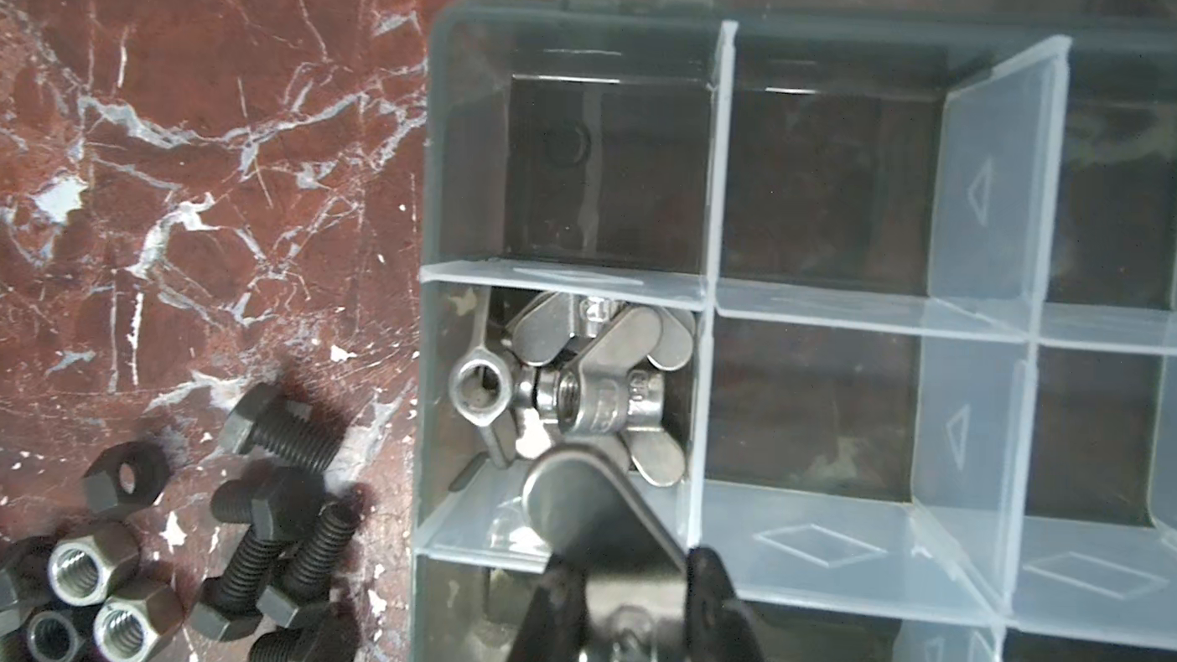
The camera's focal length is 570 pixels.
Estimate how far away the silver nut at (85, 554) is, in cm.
19.5
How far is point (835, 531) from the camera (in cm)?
16.6
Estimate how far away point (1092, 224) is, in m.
0.179
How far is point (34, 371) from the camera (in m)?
0.215
